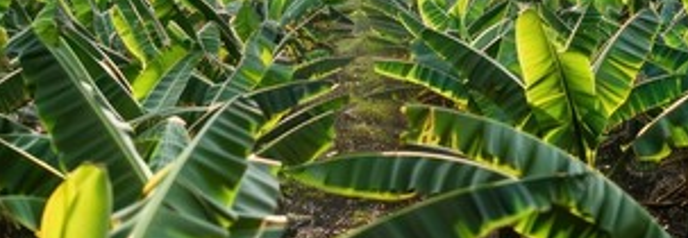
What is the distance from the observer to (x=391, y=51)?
1354 cm

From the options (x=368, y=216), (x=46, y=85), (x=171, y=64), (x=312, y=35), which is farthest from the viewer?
(x=312, y=35)

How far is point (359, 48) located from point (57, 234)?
13771mm

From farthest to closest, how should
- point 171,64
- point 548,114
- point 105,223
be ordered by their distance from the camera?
point 171,64, point 548,114, point 105,223

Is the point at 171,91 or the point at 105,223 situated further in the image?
the point at 171,91

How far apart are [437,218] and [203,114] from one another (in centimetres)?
191

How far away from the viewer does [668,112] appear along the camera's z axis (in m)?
3.47

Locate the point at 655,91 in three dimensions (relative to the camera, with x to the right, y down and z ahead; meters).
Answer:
(1.07, -0.09, 4.16)

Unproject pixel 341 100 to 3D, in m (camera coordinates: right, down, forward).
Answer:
(-0.01, -0.06, 3.73)

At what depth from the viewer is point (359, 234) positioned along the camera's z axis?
226 cm

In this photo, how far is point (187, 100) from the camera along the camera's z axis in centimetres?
533

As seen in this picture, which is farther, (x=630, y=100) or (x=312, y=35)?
(x=312, y=35)

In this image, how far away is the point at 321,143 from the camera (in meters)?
3.37

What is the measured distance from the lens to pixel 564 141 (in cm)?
377

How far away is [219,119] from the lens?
2.78 m

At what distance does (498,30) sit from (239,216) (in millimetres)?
3679

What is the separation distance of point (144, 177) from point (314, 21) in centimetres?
635

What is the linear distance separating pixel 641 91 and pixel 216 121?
6.27 ft

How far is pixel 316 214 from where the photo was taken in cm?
709

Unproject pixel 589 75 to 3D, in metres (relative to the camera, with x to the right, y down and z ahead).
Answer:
(0.73, -0.13, 3.62)

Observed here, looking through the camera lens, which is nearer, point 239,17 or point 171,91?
point 171,91

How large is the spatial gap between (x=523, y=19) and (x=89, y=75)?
1.40m

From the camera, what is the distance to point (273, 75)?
4.68 meters
